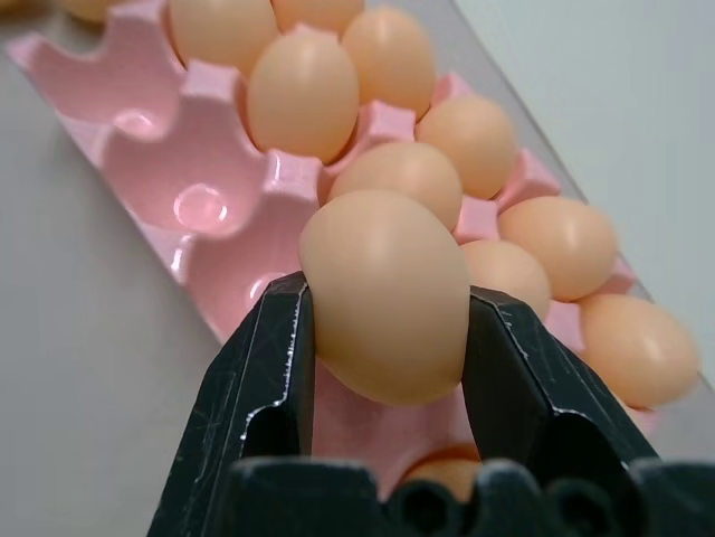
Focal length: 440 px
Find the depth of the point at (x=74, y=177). approximately 156 mm
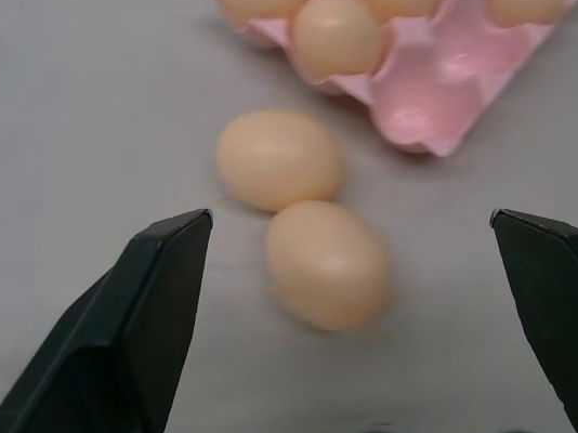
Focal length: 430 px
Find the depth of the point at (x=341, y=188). approximately 169 mm
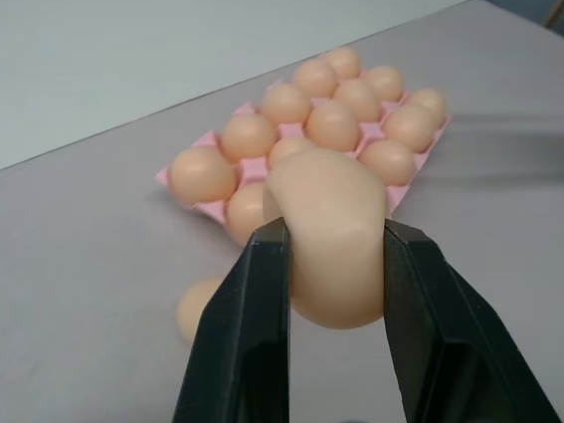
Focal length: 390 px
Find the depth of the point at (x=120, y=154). approximately 276 mm
